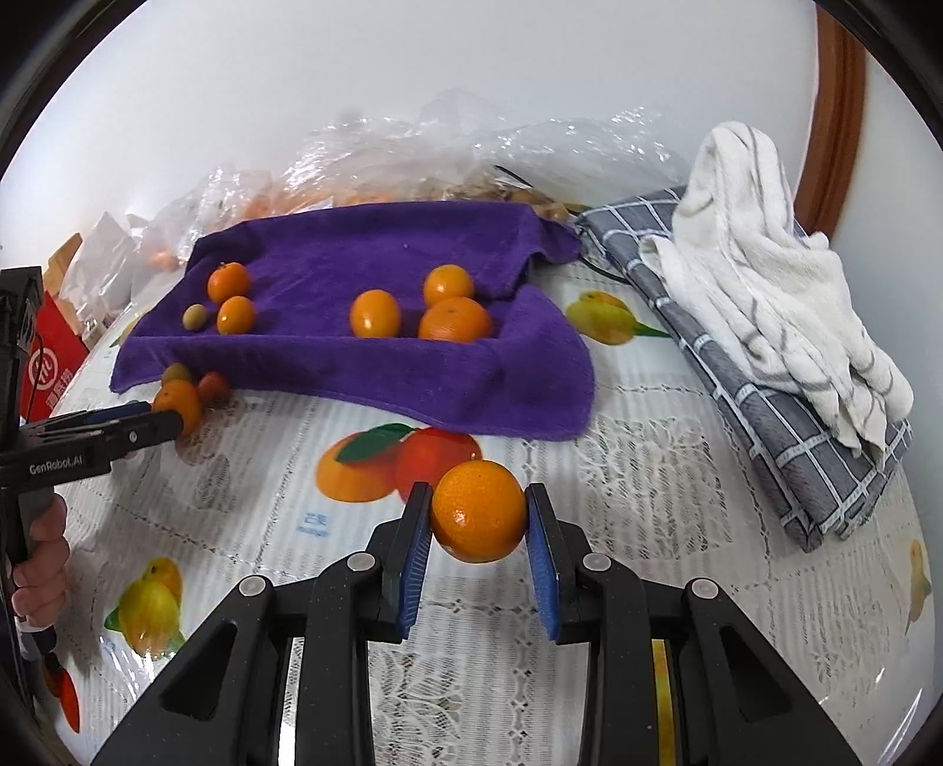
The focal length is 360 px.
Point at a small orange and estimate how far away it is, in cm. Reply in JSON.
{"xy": [479, 509], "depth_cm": 10.0}
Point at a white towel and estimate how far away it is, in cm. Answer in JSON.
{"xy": [767, 291], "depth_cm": 16.1}
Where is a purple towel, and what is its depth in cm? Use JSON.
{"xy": [525, 381], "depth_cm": 16.8}
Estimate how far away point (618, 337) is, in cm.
22.8
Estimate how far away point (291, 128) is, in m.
0.335
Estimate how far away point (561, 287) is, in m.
0.265
